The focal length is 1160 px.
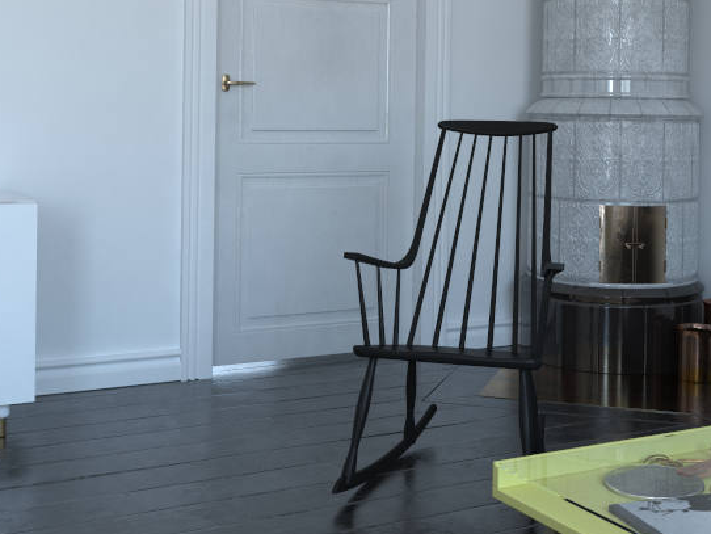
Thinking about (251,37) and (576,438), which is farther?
(251,37)

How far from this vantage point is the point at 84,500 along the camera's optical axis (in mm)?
3163

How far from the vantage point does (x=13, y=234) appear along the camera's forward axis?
3567 mm

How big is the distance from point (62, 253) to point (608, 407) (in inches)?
79.2

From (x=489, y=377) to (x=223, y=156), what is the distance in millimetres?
1341

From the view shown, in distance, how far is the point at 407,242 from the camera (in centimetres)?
492

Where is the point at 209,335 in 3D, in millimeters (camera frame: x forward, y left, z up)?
(4479, 554, -252)

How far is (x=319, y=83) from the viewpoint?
4.63m

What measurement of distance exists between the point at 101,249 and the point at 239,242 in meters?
0.56

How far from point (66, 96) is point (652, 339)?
243 cm

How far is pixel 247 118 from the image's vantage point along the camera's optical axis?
4.52 metres

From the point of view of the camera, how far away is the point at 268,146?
15.0ft

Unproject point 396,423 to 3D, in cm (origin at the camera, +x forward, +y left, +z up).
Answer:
(391, -14, -51)

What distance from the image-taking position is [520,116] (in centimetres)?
504

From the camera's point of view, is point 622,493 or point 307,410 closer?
point 307,410

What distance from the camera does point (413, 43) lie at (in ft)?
15.8

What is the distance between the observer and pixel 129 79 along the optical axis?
13.9ft

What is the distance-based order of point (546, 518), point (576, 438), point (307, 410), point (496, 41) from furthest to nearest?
1. point (496, 41)
2. point (307, 410)
3. point (576, 438)
4. point (546, 518)

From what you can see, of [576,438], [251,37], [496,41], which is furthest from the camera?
[496,41]

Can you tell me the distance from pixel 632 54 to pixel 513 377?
1.36 meters

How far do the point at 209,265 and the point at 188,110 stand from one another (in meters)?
0.59

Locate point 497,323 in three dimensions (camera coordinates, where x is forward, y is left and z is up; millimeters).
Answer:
(5094, -621, -240)
